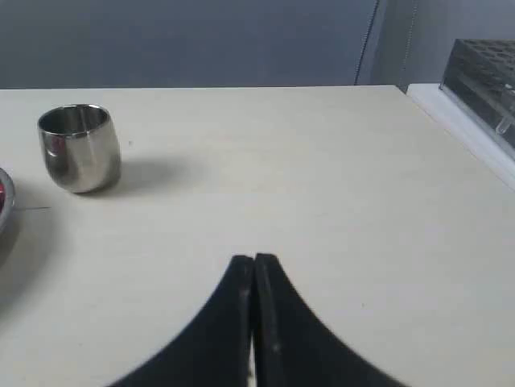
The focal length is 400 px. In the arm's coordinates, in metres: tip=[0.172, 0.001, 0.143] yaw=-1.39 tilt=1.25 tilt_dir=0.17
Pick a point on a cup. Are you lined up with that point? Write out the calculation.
Cup: pixel (79, 149)
Where the gripper would land if lowered straight down: below the picture
Gap right in the picture ≈ -0.163 m
Gap up in the picture ≈ 0.242 m
Picture right, in the arm's axes = (cos(yaw), sin(yaw)) = (cos(-1.39), sin(-1.39)) = (0.180, -0.984)
Picture up, in the arm's axes = (-sin(yaw), cos(yaw)) = (0.984, 0.180)
Move = gap right × picture right + gap up × picture up = -0.163 × (0.180, -0.984) + 0.242 × (0.984, 0.180) = (0.209, 0.204) m
Target = tip + move = (0.172, 0.001) + (0.209, 0.204) = (0.381, 0.205) m
Distance to move = √(0.209² + 0.204²) = 0.292 m
Lined up (within 0.02 m)? 0.292 ≥ 0.02, so no
